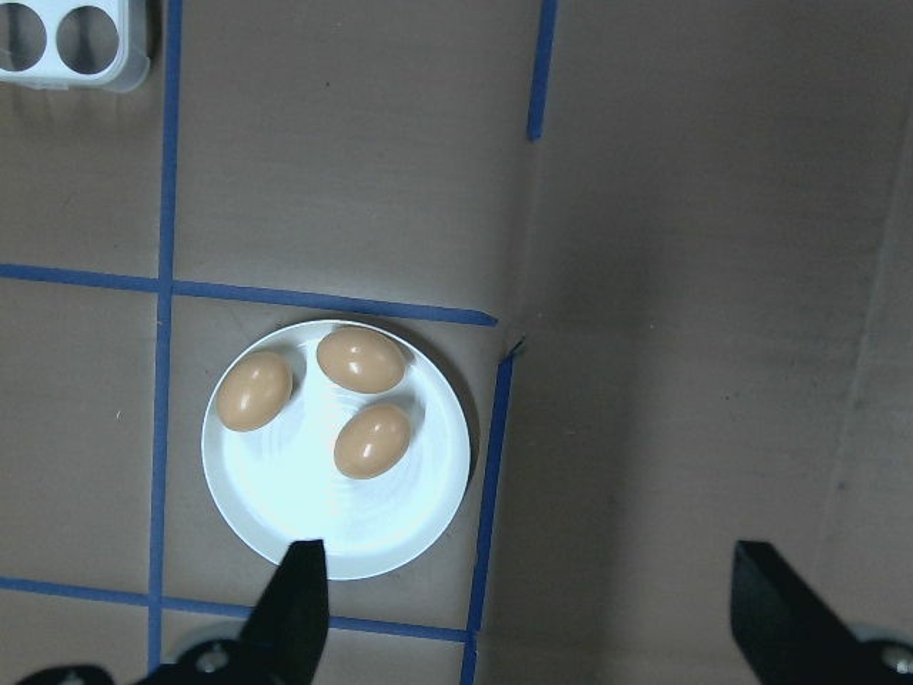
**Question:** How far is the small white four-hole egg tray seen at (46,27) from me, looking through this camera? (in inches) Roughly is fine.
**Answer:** The depth is 16 inches.

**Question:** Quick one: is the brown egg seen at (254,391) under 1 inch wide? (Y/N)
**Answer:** N

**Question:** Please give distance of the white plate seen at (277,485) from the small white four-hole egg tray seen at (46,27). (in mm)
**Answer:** Somewhere around 323 millimetres.

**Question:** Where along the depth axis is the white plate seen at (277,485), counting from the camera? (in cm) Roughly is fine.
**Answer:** The depth is 47 centimetres.

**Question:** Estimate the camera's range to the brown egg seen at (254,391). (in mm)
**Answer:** It's roughly 423 millimetres from the lens.

